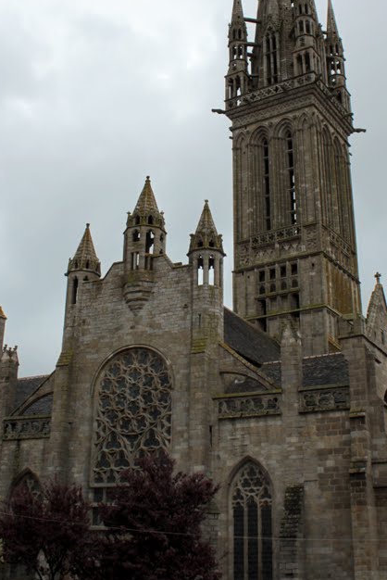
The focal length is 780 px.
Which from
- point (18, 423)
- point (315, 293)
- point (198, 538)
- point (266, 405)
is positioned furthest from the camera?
point (315, 293)

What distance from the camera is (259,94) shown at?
55.6 metres

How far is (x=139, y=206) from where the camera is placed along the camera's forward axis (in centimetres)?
3542

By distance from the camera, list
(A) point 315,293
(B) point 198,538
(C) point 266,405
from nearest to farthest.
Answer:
(B) point 198,538, (C) point 266,405, (A) point 315,293

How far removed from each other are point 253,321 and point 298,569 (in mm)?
25115

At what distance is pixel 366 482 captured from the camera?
25774 mm

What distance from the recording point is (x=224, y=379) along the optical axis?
103ft

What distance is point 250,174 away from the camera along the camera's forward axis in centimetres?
5419

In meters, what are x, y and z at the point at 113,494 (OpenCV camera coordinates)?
(-2.65, 6.74, 26.44)

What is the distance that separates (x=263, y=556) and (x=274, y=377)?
7.16 m

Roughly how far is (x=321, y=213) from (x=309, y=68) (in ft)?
36.4

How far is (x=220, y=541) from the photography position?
2877 cm

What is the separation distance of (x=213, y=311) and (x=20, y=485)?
10.9 m

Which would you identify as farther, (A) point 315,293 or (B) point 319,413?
(A) point 315,293

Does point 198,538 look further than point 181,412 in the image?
No

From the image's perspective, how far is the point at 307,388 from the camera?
28394 millimetres

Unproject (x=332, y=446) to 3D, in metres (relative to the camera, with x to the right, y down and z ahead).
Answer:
(4.82, 5.37, 27.29)

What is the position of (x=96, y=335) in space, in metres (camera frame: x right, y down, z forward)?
(-4.25, 2.00, 34.53)

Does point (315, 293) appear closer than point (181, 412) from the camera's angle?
No

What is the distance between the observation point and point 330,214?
52.3 metres

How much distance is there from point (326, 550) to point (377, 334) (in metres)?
7.95

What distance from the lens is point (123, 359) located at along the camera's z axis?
33547 mm

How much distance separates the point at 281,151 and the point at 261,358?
66.7 ft
